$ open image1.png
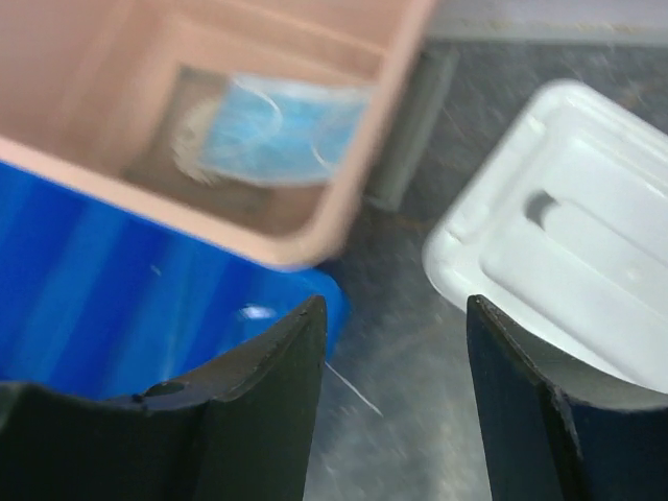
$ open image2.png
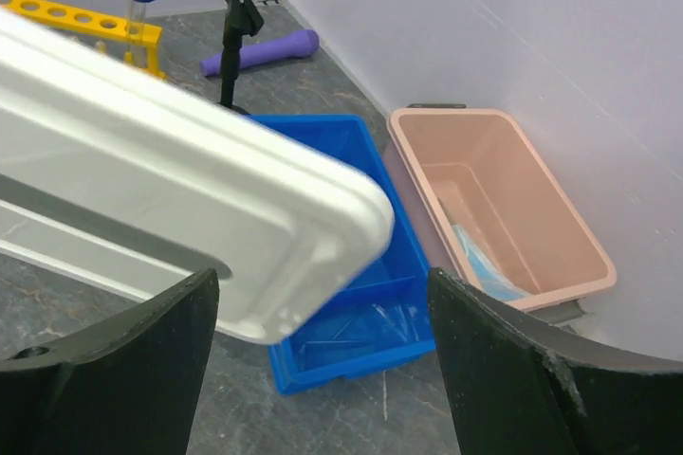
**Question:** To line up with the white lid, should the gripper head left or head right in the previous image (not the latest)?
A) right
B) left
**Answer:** A

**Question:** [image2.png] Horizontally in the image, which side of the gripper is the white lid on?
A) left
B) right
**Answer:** A

